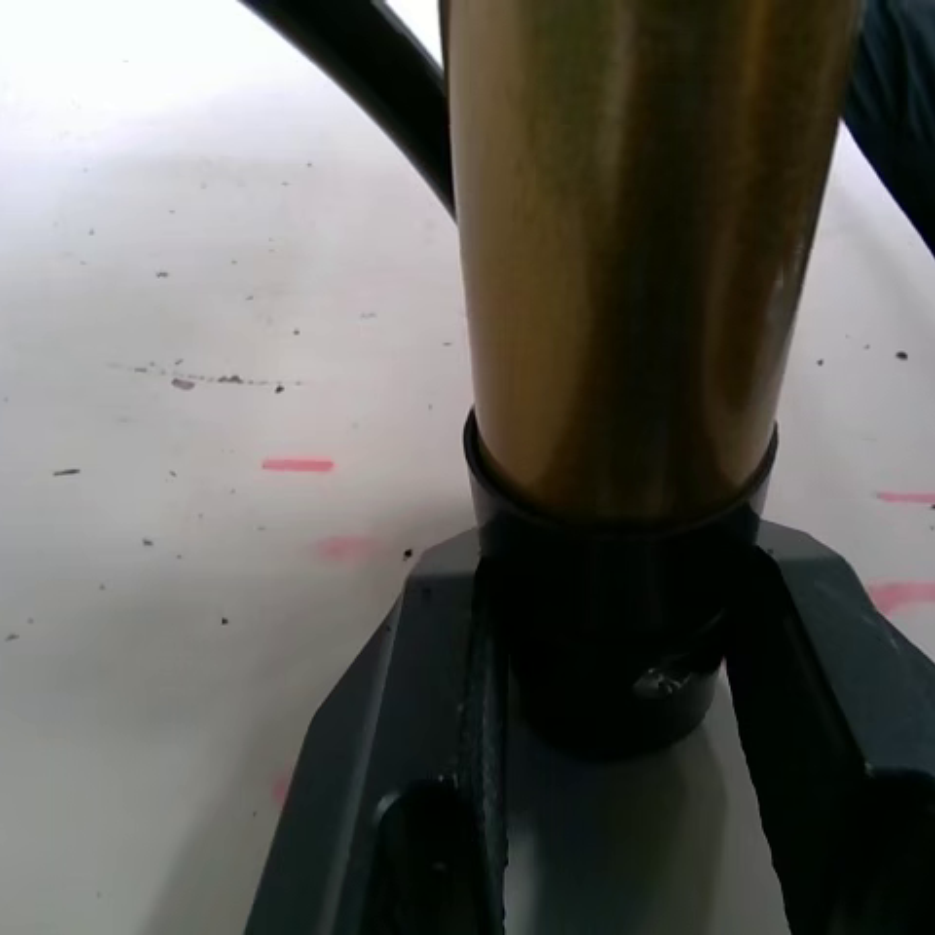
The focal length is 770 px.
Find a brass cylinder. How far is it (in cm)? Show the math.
Pixel: (661, 398)
Edge pixels: (464, 261), (805, 261)
Apparent size = 805 − 464 = 341 px
Actual size ≈ 2.7 cm
Depth = focal length × actual size / apparent size = 770 × 2.7 / 341 = 6.1 cm
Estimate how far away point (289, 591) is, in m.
0.108
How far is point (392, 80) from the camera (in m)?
0.070
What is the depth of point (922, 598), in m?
0.113
